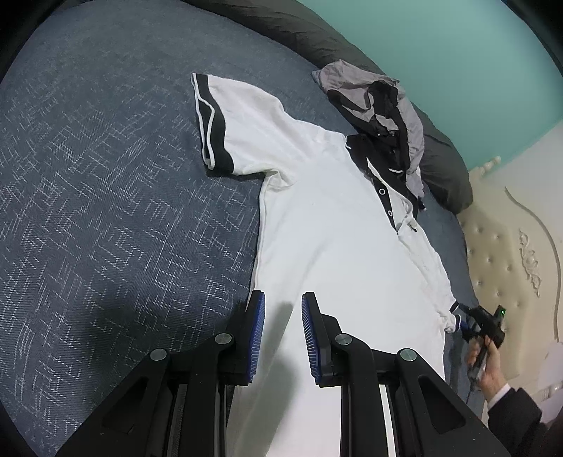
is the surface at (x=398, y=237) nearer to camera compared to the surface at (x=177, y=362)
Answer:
no
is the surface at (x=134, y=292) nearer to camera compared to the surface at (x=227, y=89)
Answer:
yes
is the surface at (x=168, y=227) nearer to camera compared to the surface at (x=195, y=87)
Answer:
yes
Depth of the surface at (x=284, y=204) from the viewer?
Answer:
7.4 inches
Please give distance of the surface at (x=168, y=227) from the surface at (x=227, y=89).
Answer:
7.3 inches
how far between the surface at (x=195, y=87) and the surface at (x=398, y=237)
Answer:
14.8 inches
